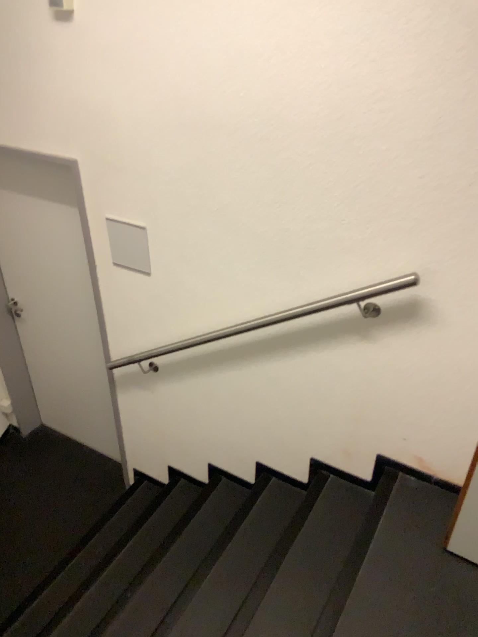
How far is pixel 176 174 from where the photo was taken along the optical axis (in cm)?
194

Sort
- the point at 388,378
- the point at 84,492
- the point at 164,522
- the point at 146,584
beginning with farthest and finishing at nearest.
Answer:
the point at 84,492, the point at 164,522, the point at 146,584, the point at 388,378

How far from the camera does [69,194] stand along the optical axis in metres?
2.47

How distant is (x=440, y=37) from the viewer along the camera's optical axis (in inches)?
52.1

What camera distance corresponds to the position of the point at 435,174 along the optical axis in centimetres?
148

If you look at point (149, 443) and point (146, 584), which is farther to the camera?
point (149, 443)

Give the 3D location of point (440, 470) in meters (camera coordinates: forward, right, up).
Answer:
(1.94, 0.75, -0.58)

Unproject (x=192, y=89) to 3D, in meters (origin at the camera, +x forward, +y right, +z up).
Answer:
(1.75, -0.15, 0.74)

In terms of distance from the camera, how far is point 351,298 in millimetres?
1781

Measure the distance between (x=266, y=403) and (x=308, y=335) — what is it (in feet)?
1.43

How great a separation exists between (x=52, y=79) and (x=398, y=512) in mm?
2078

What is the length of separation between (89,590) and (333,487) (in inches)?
47.1

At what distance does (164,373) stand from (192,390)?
160 mm

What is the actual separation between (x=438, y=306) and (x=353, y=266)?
0.29 metres

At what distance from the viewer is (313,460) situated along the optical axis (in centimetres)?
227

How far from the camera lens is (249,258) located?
6.42 feet

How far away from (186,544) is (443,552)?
1.12 m

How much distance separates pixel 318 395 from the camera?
210cm

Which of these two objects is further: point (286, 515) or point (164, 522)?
point (164, 522)

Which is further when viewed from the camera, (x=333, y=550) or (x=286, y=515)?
(x=286, y=515)

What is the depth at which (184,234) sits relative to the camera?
6.75 ft

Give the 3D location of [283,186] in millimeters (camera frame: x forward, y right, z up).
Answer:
(1744, 152, 413)

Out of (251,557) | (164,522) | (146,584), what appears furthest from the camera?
(164,522)
